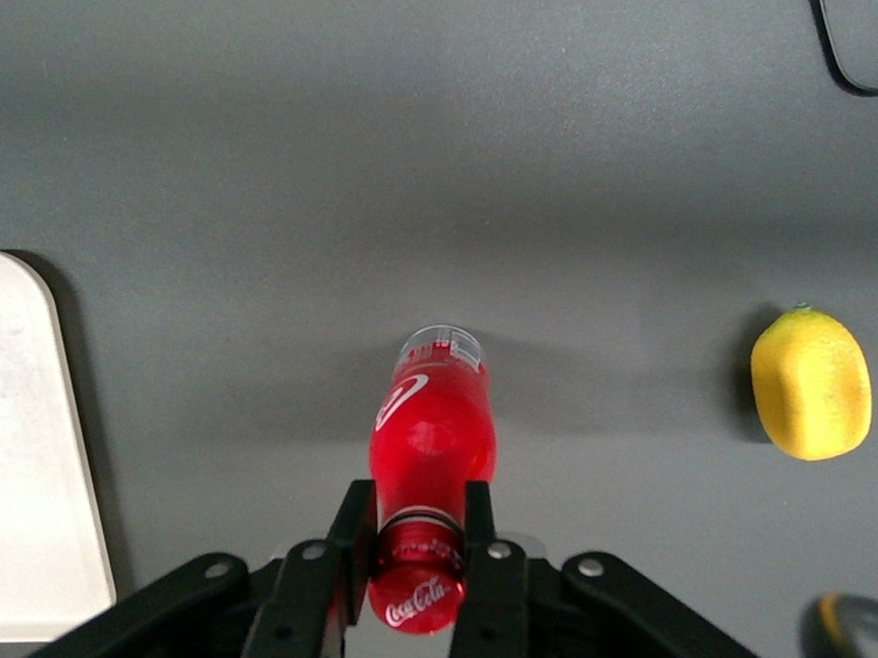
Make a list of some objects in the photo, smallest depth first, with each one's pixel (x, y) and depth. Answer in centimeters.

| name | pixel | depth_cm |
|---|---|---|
| yellow lemon | [811, 379] | 26.7 |
| white rectangular board | [55, 575] | 34.2 |

